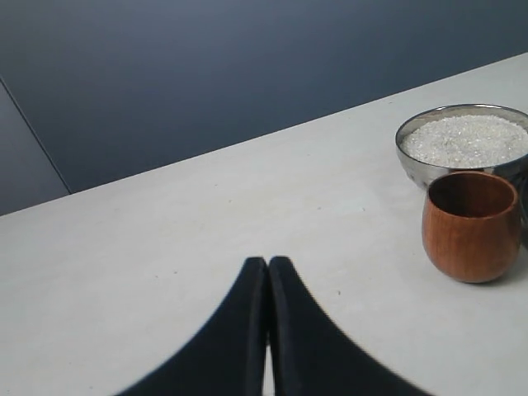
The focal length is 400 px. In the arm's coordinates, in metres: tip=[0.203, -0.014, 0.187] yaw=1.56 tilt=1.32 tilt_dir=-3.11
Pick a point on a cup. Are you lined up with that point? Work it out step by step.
Cup: at (471, 224)
Spot straight below the gripper: below the picture
Offset right in the picture ≈ 0.131 m
Offset up in the picture ≈ 0.151 m
Picture right, in the arm's axes = (cos(yaw), sin(yaw)) = (cos(1.56), sin(1.56)) = (0.011, 1.000)
Picture up, in the arm's axes = (-sin(yaw), cos(yaw)) = (-1.000, 0.011)
Move = offset right · picture right + offset up · picture up = 0.131 · (0.011, 1.000) + 0.151 · (-1.000, 0.011) = (-0.150, 0.133) m
Target = tip + move = (0.203, -0.014) + (-0.150, 0.133) = (0.053, 0.119) m
Distance to move = √((-0.150)² + 0.133²) = 0.200 m
Lined up (within 0.02 m)? 0.200 ≥ 0.02, so no
